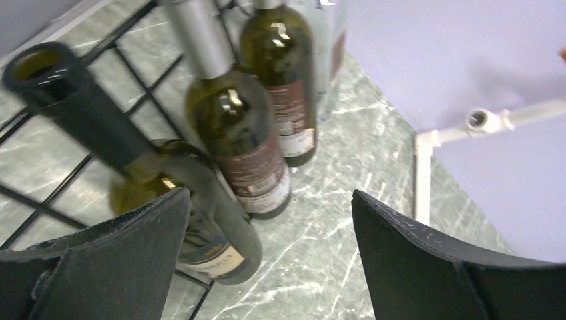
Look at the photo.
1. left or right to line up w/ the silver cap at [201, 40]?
left
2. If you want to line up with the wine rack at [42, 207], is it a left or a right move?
left
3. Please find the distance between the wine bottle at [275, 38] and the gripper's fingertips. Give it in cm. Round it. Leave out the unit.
16
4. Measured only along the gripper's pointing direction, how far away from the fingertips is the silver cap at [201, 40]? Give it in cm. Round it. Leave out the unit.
9
